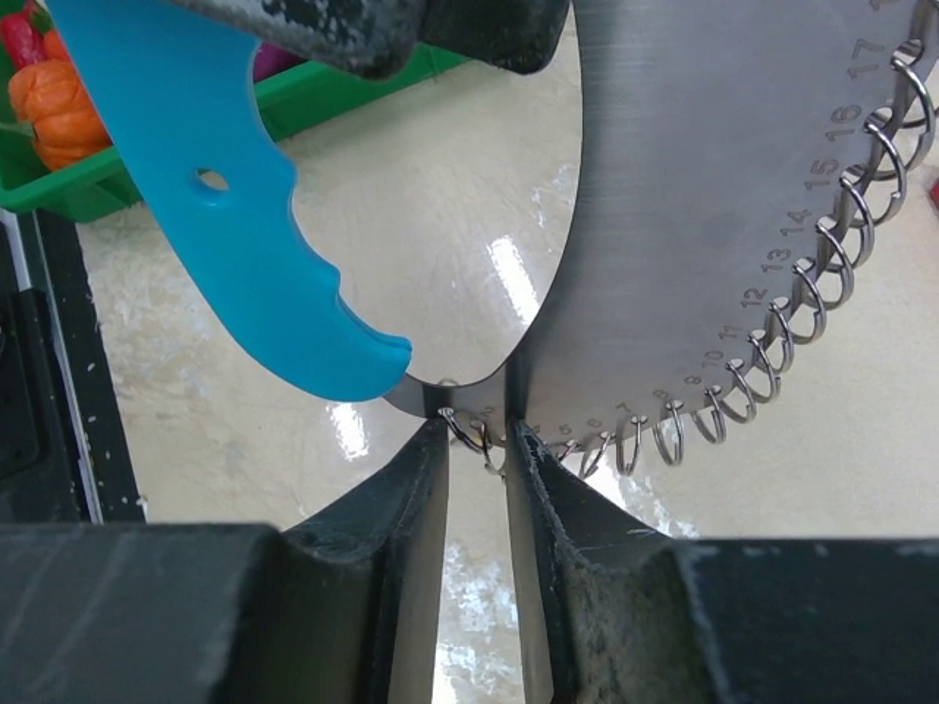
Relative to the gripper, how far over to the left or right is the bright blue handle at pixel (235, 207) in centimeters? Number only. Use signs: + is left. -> 3.8
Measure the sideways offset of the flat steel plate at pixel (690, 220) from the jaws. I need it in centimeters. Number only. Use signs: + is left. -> -4.2
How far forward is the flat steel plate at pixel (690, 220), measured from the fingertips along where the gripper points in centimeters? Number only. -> 1.0
